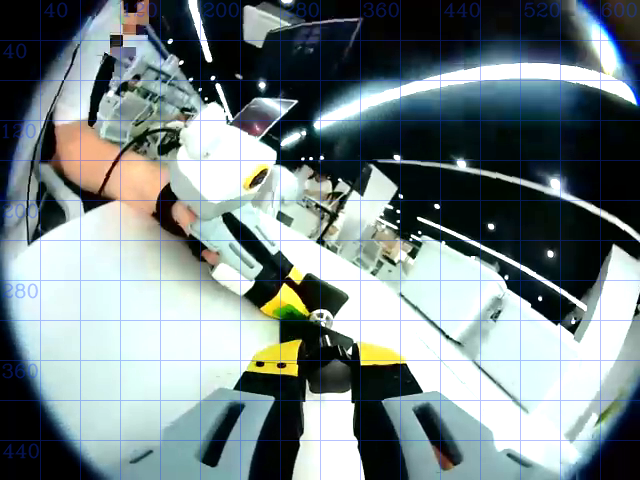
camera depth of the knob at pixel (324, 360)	9.9 cm
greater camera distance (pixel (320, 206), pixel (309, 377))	pixel (320, 206)
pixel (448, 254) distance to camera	74.7 cm
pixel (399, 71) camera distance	194.9 cm
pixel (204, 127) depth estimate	10.5 cm
